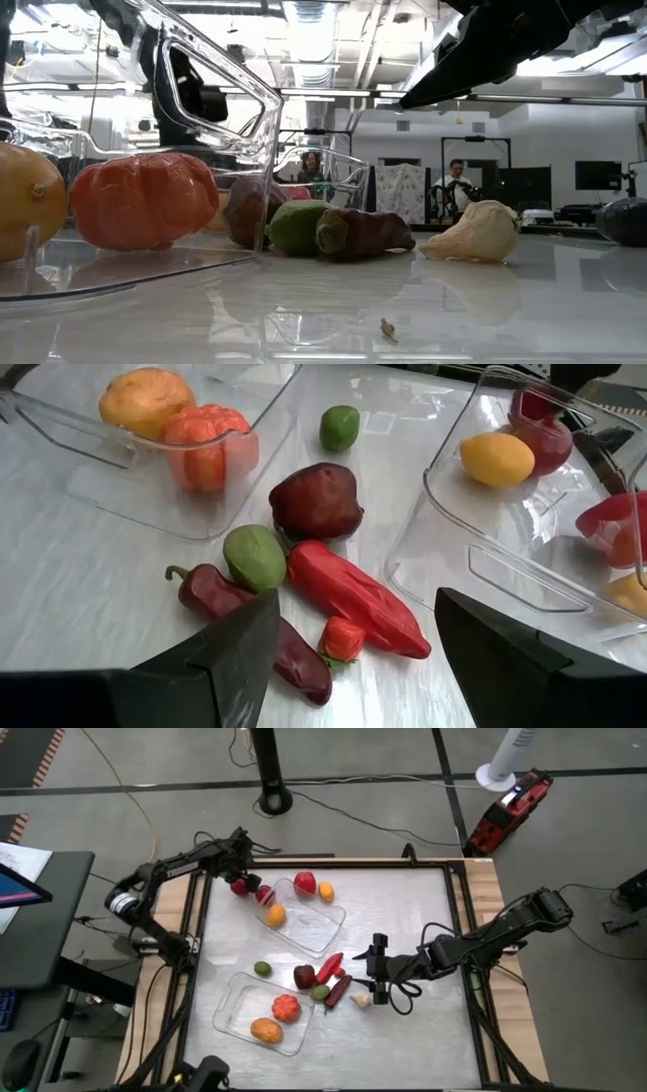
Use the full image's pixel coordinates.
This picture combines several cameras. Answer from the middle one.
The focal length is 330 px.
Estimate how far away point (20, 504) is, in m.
0.26
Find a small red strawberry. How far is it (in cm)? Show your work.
Location: (342, 639)
Edge pixels: (331, 666), (349, 623)
Span in the image = sqrt((349 - 331)**2 + (666 - 623)**2) = 47 px
Real span ~ 3.2 cm
Depth = focal length * real span / span in the image = 330 * 3.2 / 47 = 22.5 cm
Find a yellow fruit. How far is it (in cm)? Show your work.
Location: (495, 457)
Edge pixels: (496, 432), (496, 486)
Span in the image = 486 - 432 = 54 px
Real span ~ 6.0 cm
Depth = focal length * real span / span in the image = 330 * 6.0 / 54 = 36.7 cm
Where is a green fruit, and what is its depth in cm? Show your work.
Location: (255, 556)
Edge pixels: (228, 566), (284, 548)
Span in the image = sqrt((284 - 228)**2 + (566 - 548)**2) = 59 px
Real span ~ 4.2 cm
Depth = focal length * real span / span in the image = 330 * 4.2 / 59 = 23.5 cm
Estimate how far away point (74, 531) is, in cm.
25.6
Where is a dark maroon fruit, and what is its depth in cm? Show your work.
Location: (315, 501)
Edge pixels: (272, 516), (356, 496)
Span in the image = sqrt((356 - 272)**2 + (516 - 496)**2) = 86 px
Real span ~ 6.9 cm
Depth = focal length * real span / span in the image = 330 * 6.9 / 86 = 26.5 cm
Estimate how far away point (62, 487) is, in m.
0.28
